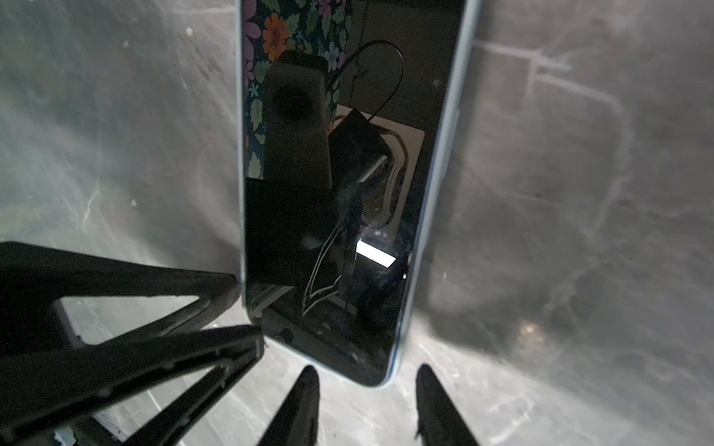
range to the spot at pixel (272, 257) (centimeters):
12
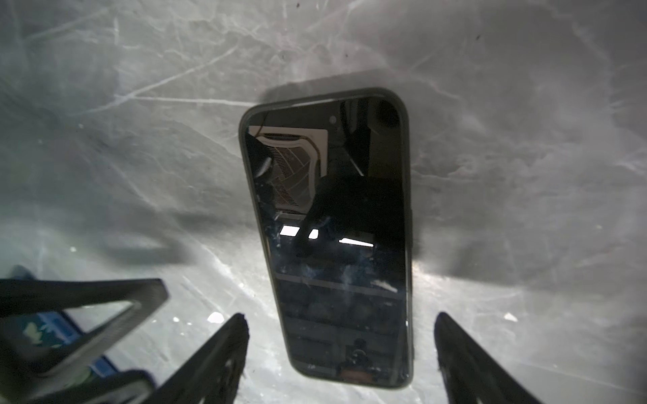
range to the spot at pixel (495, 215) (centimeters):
10
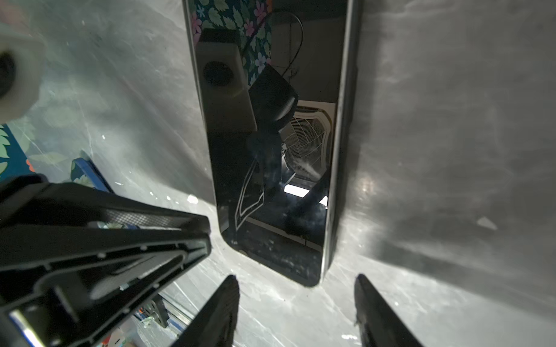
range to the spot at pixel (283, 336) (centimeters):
18
